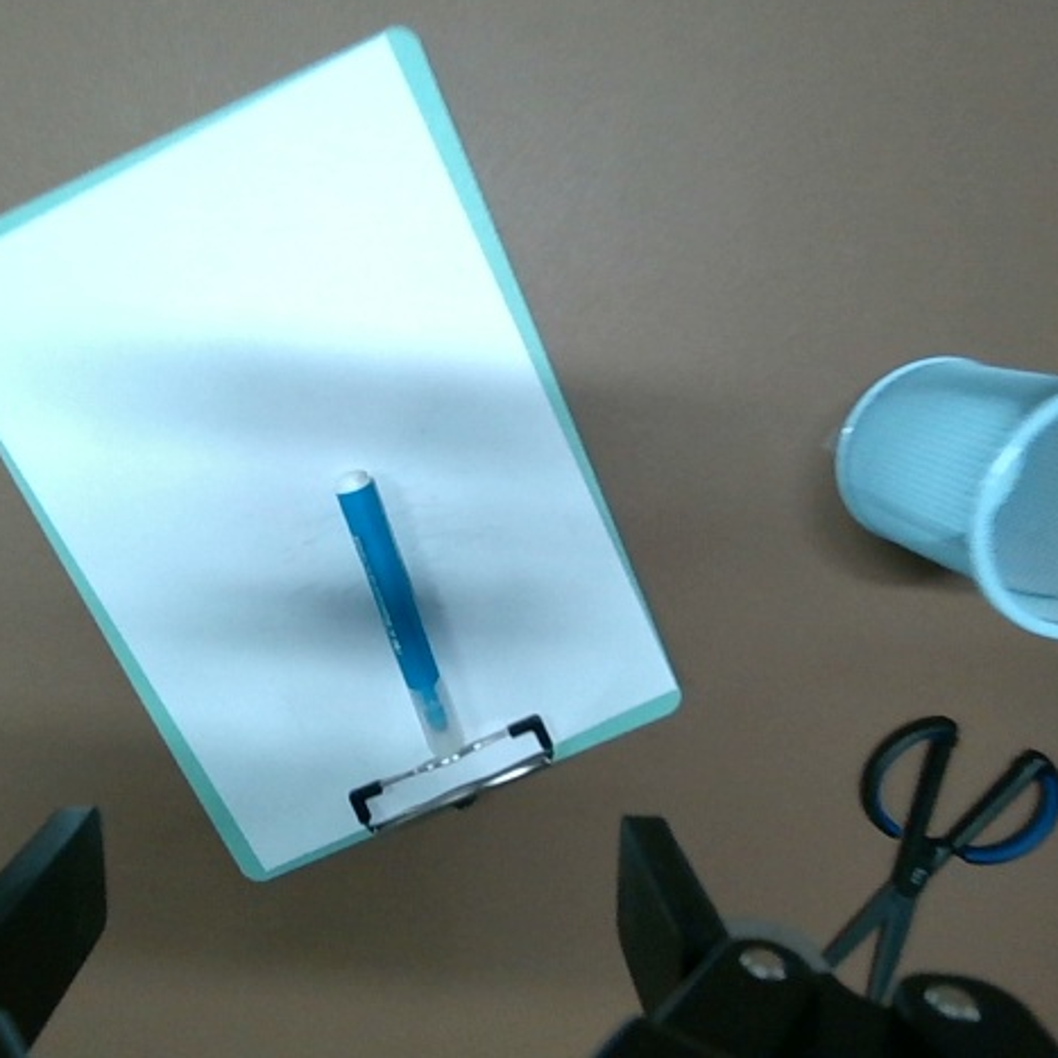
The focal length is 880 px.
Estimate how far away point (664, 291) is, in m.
0.357
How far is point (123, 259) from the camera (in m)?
0.345
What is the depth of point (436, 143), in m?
0.339
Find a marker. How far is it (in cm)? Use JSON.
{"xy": [359, 492], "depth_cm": 35.8}
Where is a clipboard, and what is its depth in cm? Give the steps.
Location: (268, 304)
Edges: (151, 144), (460, 799)
Apparent size = √((460 - 151)² + (799 - 144)²) = 724 px
Physical size ≈ 30.7 cm
Distance from the camera = focal length · physical size / apparent size = 880 · 30.7 / 724 = 37.3 cm
